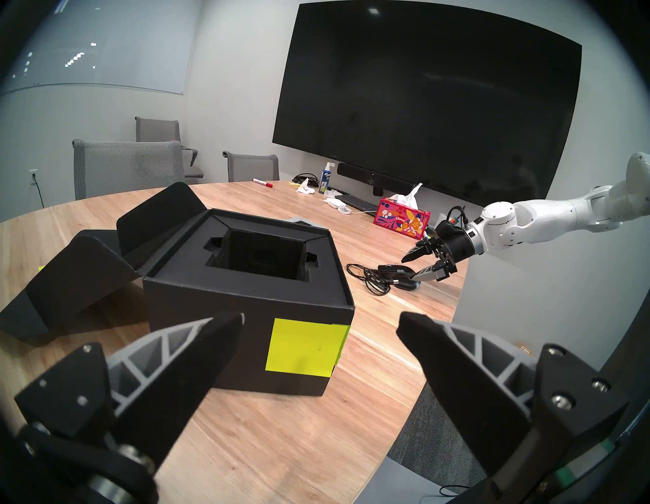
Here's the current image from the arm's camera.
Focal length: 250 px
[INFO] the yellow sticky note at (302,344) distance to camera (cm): 26
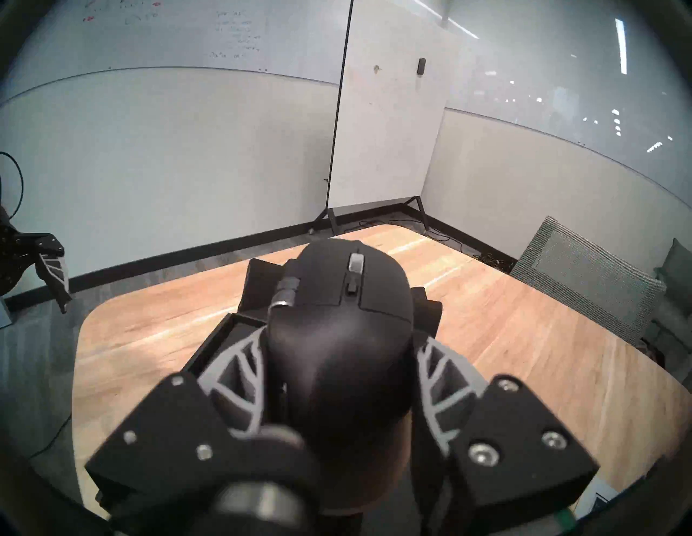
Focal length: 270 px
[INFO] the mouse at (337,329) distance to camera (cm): 9
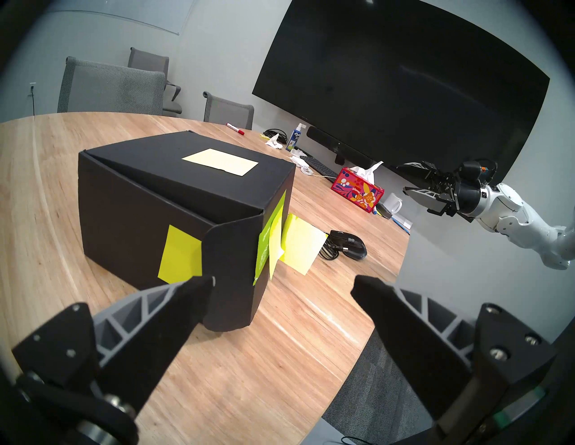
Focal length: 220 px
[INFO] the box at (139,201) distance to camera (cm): 20
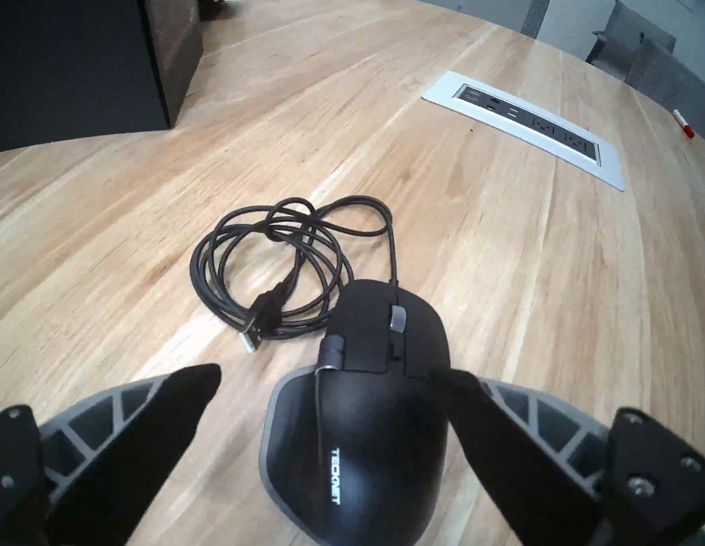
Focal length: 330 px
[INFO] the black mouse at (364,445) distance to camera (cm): 11
